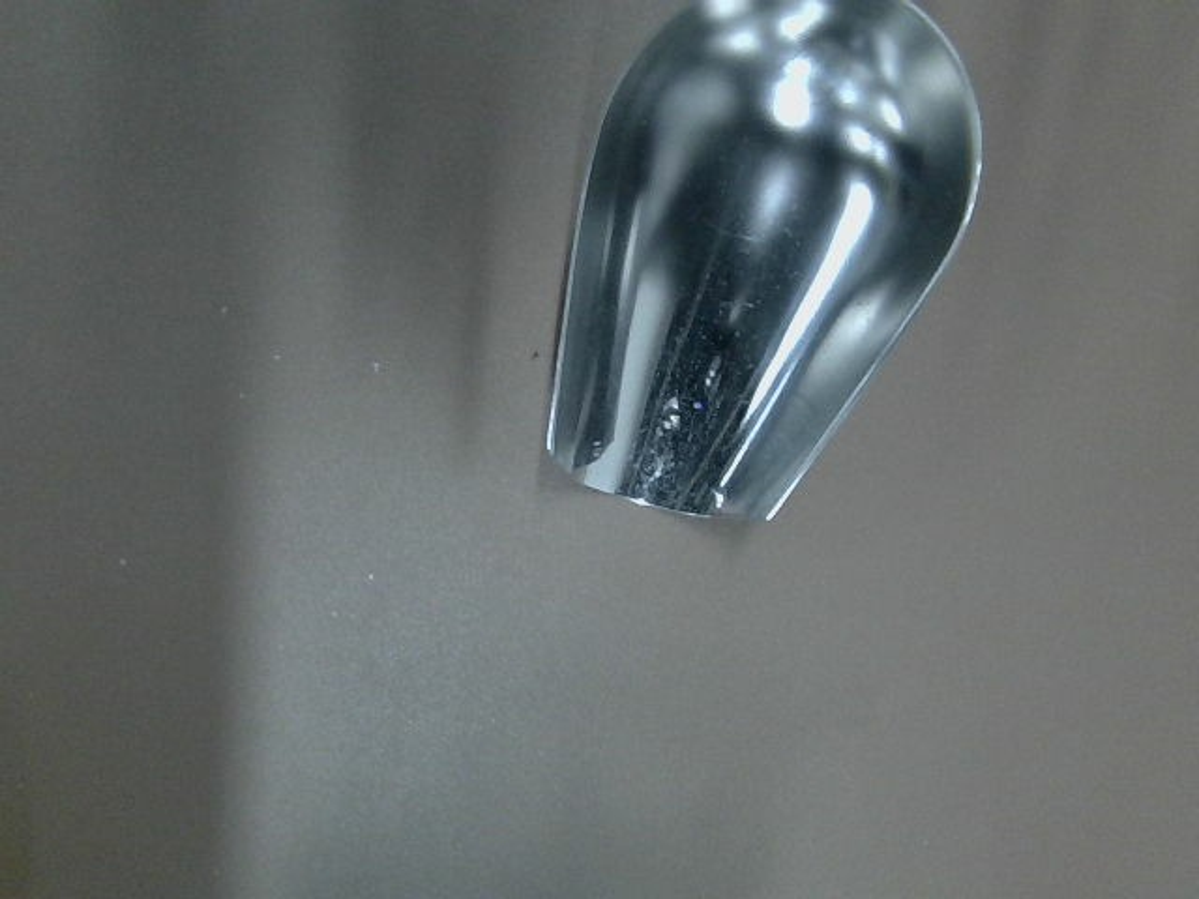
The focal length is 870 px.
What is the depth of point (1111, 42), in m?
0.26
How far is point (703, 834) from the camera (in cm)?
30.0
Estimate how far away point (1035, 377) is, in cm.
27.8
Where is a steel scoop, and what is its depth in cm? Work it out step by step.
Pixel: (789, 158)
Opposite edges: (583, 207), (927, 288)
Apparent size = sqrt((927 - 583)**2 + (288 - 207)**2) = 353 px
True size ~ 9.3 cm
Distance from the camera = focal length * true size / apparent size = 870 * 9.3 / 353 = 22.9 cm
